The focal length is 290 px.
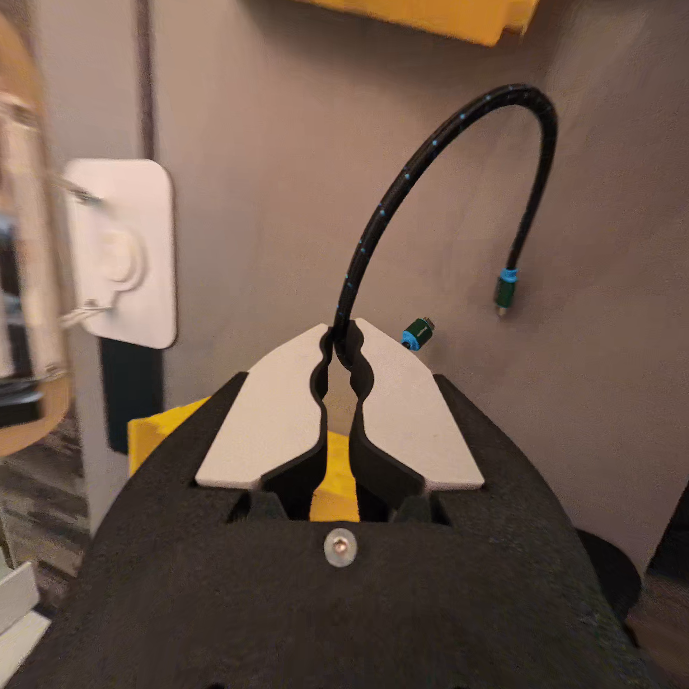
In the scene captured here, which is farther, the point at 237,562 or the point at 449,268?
the point at 449,268

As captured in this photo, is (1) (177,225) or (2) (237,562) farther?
(1) (177,225)

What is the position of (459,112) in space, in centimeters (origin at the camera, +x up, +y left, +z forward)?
(8.5, -4.2, 10.7)

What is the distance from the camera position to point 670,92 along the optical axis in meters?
0.209

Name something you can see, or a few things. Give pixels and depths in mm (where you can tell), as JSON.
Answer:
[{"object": "blue collar", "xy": [509, 275], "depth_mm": 234}, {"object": "black braided HDMI cable", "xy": [393, 193]}, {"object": "grey table", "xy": [261, 149], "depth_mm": 301}]

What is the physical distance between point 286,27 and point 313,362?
1.154 ft

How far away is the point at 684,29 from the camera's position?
201mm

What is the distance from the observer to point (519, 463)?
0.068 meters

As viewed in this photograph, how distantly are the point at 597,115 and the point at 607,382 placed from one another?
0.216 meters

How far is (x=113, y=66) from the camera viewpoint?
328 mm

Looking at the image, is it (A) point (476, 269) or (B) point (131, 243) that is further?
(B) point (131, 243)

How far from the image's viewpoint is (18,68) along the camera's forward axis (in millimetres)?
207

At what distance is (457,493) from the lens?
0.062 metres

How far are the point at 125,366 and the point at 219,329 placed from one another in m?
0.178

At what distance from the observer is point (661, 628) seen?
3.306ft

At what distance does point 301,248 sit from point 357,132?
0.390 feet

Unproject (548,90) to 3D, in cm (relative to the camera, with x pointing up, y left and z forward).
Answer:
(20.0, -16.1, 22.8)

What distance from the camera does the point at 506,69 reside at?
233 mm
